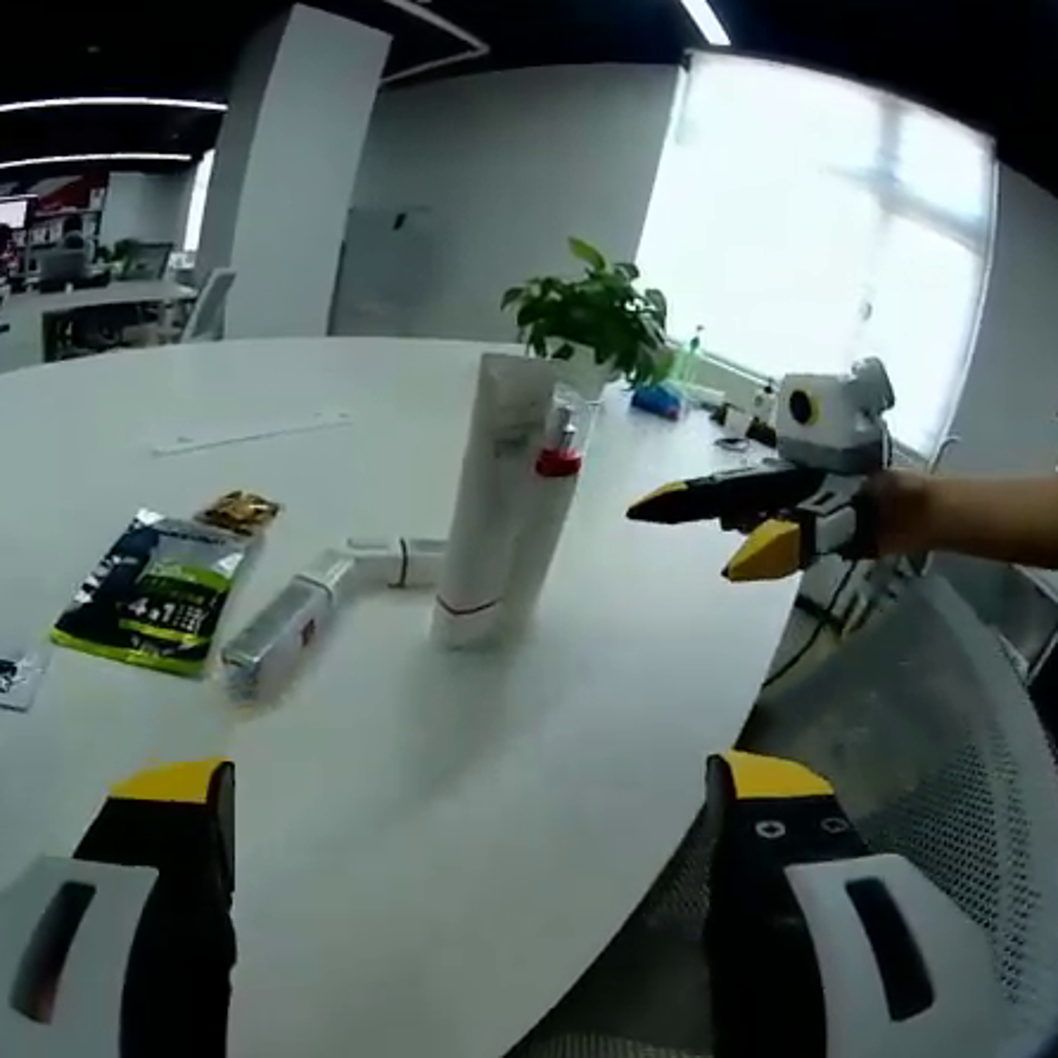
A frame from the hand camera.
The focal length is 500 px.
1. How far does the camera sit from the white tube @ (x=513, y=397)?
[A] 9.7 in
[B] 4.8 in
[A]
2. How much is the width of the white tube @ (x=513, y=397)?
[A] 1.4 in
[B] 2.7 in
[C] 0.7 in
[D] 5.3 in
[A]
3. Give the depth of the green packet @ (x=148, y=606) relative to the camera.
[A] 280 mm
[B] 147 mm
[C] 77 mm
[A]
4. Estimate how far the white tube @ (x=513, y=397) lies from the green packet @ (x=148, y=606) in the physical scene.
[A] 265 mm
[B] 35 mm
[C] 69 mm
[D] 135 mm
[A]
